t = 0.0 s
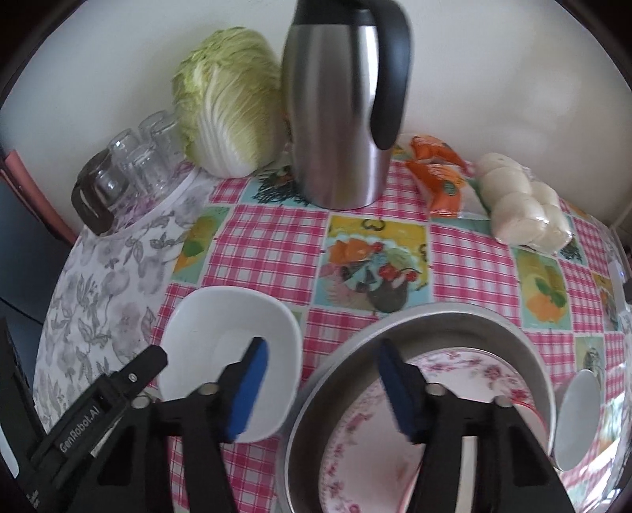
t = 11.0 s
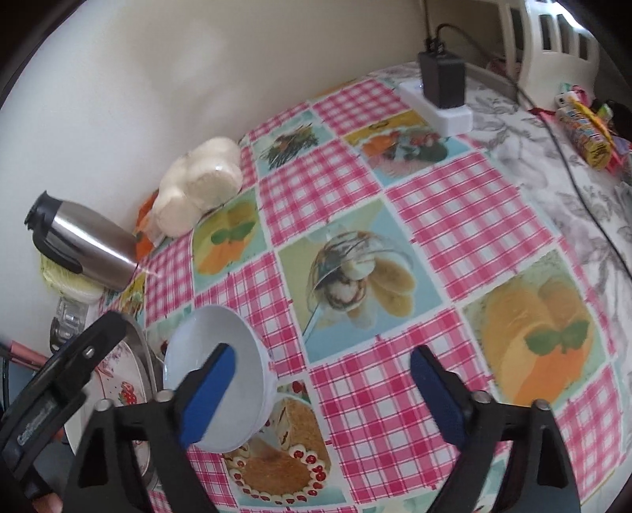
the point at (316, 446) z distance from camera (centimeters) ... 15.7
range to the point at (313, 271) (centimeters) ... 21.7
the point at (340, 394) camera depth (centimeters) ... 16.8
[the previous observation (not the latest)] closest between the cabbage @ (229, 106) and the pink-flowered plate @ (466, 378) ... pink-flowered plate
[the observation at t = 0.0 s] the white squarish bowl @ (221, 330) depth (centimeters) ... 20.6
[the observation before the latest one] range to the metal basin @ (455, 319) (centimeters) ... 16.0
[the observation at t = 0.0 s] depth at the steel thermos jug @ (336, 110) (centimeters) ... 18.2
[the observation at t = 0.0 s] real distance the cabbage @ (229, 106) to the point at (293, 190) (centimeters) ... 14.2
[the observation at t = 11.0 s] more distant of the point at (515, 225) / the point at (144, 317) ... point at (144, 317)
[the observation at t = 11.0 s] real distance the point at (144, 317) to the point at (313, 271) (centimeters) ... 28.8
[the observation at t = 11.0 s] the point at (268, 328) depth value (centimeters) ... 21.3
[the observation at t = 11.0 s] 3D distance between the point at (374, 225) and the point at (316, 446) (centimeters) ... 19.3
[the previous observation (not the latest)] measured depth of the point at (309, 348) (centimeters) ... 21.3
